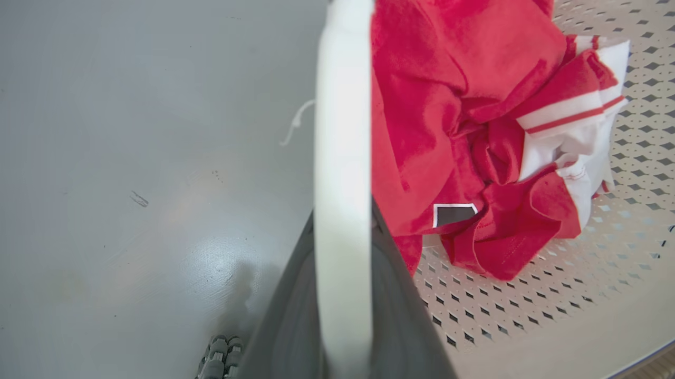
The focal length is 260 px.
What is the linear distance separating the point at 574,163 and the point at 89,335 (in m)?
0.539

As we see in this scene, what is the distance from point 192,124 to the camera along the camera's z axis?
320 mm

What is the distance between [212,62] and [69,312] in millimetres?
358

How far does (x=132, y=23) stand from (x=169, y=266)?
29.8cm

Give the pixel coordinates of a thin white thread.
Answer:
(297, 122)

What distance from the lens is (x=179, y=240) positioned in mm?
331

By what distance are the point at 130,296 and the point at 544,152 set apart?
1.526 feet

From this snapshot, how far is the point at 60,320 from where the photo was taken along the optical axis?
11.71 inches

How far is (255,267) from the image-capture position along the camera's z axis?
1.168 ft

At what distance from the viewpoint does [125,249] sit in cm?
31.3

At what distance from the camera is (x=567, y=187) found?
0.181 metres

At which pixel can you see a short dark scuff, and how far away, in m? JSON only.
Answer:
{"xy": [140, 198], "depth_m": 0.312}

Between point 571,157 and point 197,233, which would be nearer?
point 571,157

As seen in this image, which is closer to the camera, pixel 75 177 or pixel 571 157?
pixel 571 157

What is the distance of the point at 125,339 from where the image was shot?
0.323 metres

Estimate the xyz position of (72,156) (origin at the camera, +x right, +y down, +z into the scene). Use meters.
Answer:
(-0.306, -0.029, 0.286)

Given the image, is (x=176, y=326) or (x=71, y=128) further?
(x=176, y=326)

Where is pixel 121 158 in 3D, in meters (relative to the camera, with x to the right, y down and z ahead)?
(-0.257, -0.027, 0.301)

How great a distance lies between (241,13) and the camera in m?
0.308
